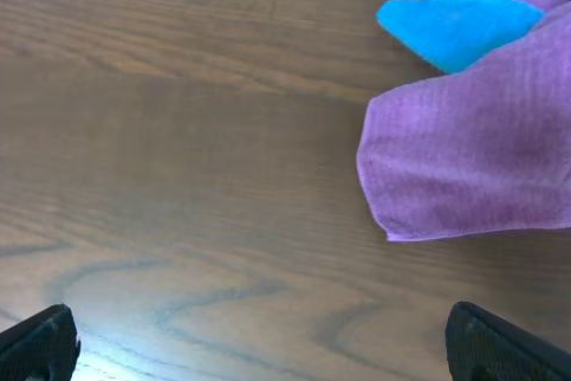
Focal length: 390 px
Relative to the camera, the cloth at [491, 154] sits at a depth of 289 mm.
Relative to my fingers, the cloth at [491, 154] is on my right.
